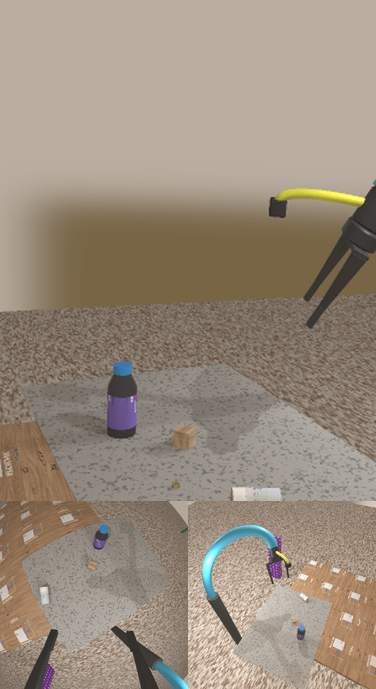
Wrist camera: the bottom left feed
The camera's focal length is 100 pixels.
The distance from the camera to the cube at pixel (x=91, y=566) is 347 mm.
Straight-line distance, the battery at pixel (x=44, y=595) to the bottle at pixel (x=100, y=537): 283 mm.
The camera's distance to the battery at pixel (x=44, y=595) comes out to 317 mm.
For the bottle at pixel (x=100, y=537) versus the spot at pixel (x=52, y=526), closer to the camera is the bottle at pixel (x=100, y=537).
